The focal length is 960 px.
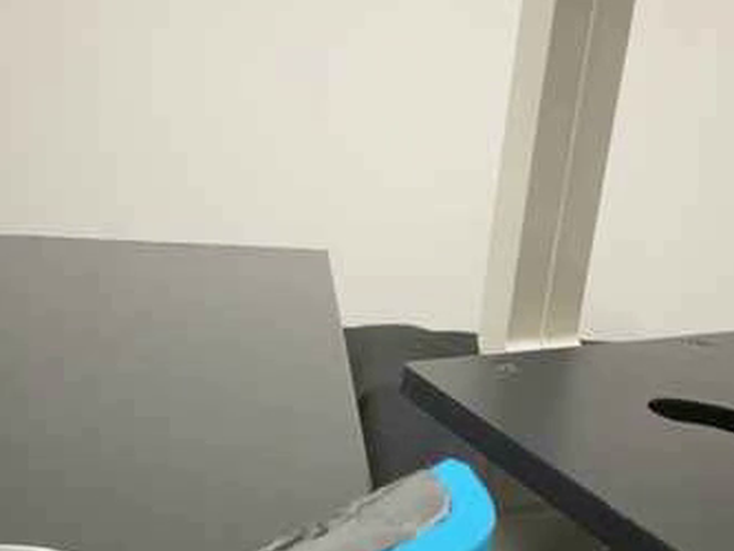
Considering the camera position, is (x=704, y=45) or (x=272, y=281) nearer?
(x=272, y=281)

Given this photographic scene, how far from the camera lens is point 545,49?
392 millimetres

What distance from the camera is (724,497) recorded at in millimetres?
270

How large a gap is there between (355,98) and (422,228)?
151 mm

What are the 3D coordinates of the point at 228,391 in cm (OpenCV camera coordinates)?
(-5.6, 4.7, 38.3)

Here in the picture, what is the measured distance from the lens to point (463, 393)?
33.4 centimetres

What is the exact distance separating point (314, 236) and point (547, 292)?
62.4 cm

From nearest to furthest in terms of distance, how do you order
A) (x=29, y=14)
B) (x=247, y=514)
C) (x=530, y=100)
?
(x=247, y=514)
(x=530, y=100)
(x=29, y=14)

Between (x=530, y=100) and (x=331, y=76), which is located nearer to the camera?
(x=530, y=100)

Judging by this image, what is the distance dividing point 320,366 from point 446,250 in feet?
2.067

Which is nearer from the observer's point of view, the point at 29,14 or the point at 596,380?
the point at 596,380

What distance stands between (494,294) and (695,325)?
0.705m

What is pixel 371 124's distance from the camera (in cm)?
100.0

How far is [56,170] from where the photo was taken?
1005 millimetres

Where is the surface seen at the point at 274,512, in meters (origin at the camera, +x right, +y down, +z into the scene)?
(-0.028, 0.073, 0.289)

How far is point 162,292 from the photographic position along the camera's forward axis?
517 millimetres

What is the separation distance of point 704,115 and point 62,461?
2.796 ft

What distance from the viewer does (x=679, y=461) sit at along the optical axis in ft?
0.955

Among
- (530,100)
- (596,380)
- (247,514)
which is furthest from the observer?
(530,100)

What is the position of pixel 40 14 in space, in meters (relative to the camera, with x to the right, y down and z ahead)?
(-0.319, -0.253, 0.965)

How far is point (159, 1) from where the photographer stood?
96.2 cm

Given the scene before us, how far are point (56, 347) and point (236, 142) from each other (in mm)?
604

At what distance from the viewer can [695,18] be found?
0.984 metres
